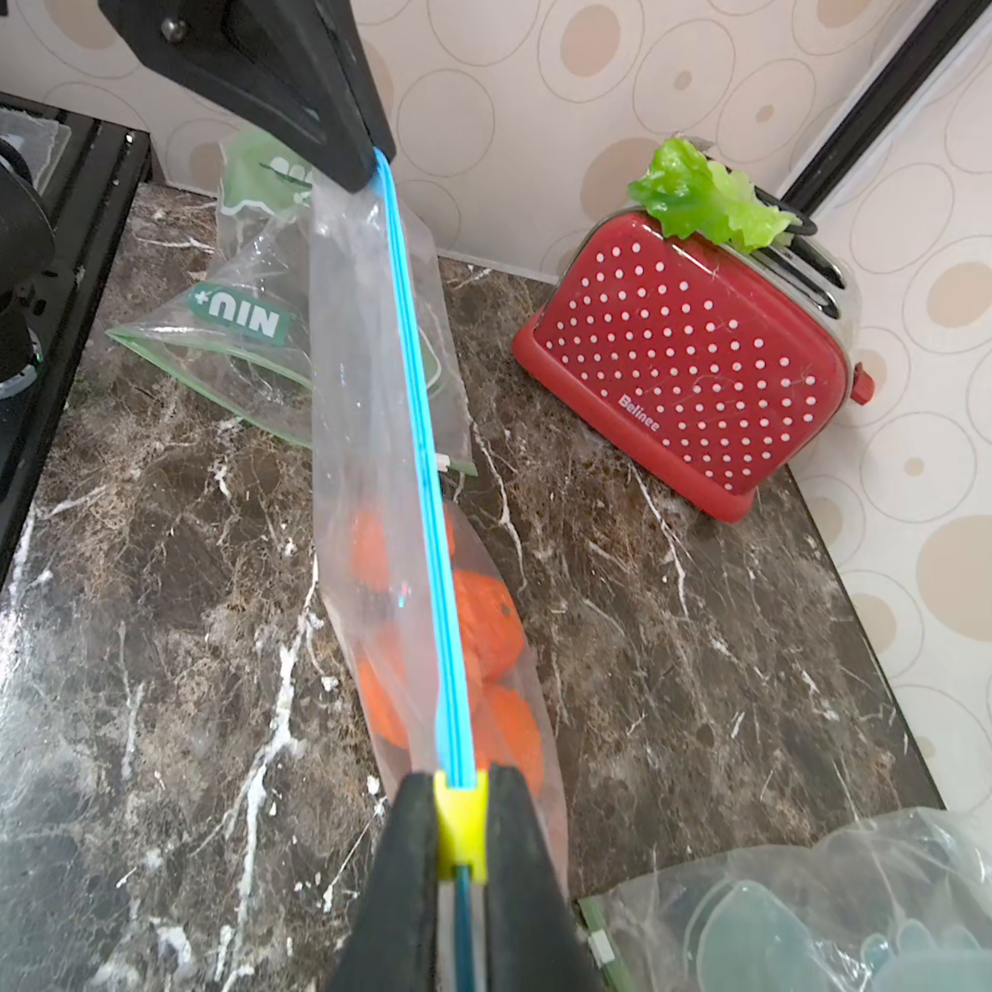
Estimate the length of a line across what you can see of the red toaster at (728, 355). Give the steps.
True size ≈ 24.0 cm
Opposite edges: (588, 236), (817, 431)
Size in the image = √((817 − 588)² + (431 − 236)²) = 301 px
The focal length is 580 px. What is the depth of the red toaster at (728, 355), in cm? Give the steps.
Distance = focal length × true size / size in the image = 580 × 24.0 / 301 = 46.2 cm
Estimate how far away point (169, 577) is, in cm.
37.1
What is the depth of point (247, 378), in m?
0.471
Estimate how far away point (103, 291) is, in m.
0.470
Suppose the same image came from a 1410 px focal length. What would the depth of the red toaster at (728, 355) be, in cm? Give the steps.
Distance = focal length × true size / size in the image = 1410 × 24.0 / 301 = 112.4 cm
